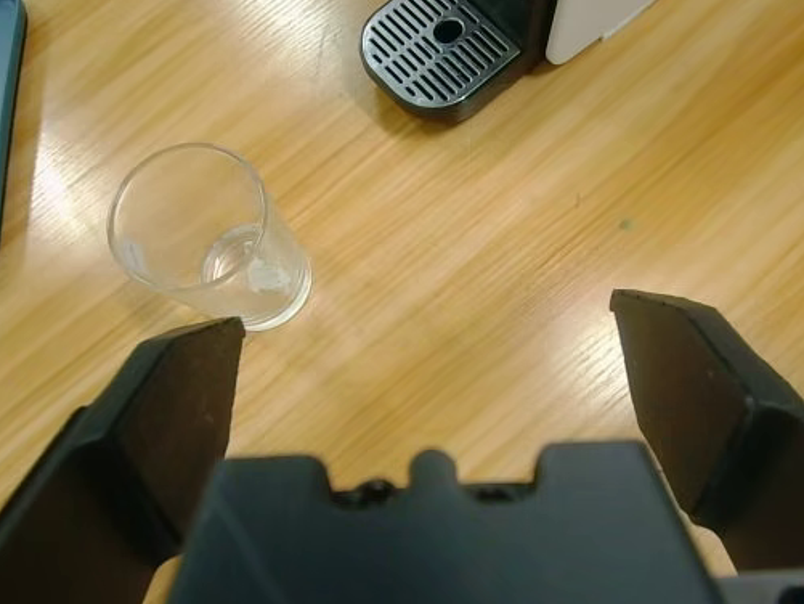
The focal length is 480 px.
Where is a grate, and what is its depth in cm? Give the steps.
Location: (430, 47)
Endpoints: (391, 89), (473, 7)
Apparent size = √((473 - 391)² + (89 - 7)²) = 116 px
Physical size ≈ 7.4 cm
Distance from the camera = focal length · physical size / apparent size = 480 · 7.4 / 116 = 30.6 cm
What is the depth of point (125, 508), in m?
0.08
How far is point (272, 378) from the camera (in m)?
0.28
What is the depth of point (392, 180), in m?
0.30
